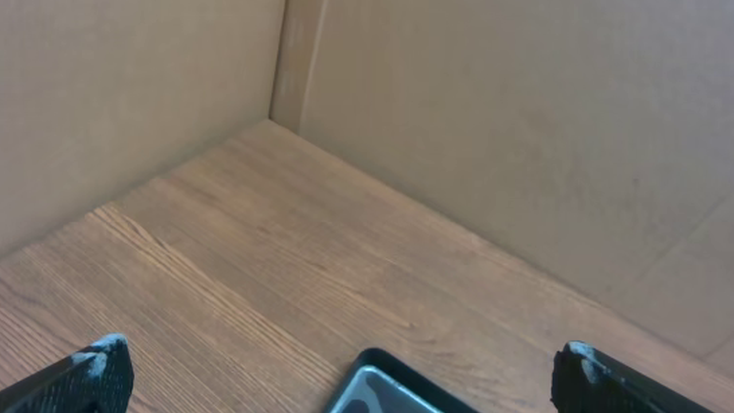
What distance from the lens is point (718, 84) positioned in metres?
0.536

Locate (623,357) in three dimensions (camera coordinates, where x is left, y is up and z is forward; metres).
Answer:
(-0.380, -0.224, 0.665)

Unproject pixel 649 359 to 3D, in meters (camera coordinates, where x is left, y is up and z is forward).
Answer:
(-0.425, -0.231, 0.675)

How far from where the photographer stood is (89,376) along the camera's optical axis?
77 millimetres

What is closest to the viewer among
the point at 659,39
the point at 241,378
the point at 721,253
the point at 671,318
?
the point at 241,378

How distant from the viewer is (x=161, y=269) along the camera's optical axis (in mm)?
573

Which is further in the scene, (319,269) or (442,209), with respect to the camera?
(442,209)

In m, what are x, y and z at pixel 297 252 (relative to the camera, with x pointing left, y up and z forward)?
(0.106, -0.069, 0.658)

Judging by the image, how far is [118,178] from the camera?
25.86 inches

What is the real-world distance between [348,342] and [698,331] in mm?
540

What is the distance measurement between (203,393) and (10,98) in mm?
393

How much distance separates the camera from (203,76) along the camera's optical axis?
71.8 centimetres

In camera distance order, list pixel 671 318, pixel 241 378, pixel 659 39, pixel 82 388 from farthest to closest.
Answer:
pixel 671 318, pixel 659 39, pixel 241 378, pixel 82 388

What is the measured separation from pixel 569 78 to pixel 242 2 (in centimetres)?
52.4

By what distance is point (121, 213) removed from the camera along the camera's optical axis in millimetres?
627

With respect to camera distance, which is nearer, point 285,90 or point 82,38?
point 82,38

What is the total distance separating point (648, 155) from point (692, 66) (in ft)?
0.393

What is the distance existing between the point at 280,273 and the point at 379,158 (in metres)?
0.324

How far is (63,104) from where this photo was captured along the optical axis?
1.711ft

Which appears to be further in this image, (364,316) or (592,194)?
(592,194)

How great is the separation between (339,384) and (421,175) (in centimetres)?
41.5

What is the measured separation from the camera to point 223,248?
626 millimetres

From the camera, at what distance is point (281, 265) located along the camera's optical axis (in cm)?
63.0
